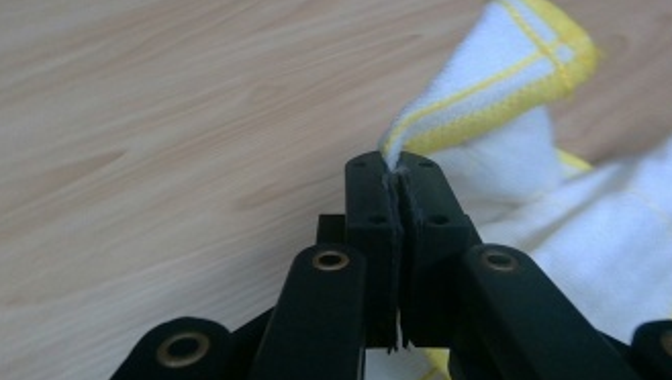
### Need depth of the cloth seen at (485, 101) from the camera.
About 15.0 cm.

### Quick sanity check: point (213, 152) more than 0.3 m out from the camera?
No.

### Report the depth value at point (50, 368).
About 15.8 cm.

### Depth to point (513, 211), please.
About 15.4 cm.

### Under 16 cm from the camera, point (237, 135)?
No.

